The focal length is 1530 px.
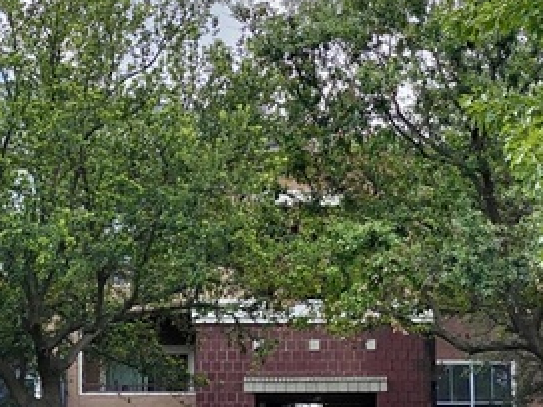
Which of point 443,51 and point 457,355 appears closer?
point 443,51

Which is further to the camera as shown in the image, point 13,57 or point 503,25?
point 13,57

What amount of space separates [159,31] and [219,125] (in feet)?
5.36

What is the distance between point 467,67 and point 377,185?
2325 millimetres

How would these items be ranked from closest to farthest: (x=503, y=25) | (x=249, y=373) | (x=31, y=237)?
(x=503, y=25) → (x=31, y=237) → (x=249, y=373)

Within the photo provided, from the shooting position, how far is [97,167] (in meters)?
21.0

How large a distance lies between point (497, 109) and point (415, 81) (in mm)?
8404

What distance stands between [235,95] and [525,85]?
4152 millimetres

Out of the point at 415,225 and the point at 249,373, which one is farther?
the point at 249,373

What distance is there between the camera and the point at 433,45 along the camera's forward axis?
74.4 ft

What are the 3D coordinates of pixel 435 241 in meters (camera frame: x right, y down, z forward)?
(2.31, 0.54, 21.76)

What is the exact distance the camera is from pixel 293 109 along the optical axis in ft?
77.4

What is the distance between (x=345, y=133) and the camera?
23489mm

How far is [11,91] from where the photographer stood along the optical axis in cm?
2143

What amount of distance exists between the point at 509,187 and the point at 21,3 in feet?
24.9

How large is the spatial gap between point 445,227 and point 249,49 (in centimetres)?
401

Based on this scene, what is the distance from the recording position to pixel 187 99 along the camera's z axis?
22.2 meters

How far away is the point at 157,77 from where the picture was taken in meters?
21.9

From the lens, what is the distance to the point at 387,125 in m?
23.3

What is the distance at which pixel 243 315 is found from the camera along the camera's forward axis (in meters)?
27.2

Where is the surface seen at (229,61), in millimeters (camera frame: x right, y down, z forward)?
(-615, -2070, 22374)

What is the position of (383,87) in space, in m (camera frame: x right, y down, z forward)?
(1.65, -1.72, 22.82)

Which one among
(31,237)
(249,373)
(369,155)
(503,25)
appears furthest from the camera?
(249,373)
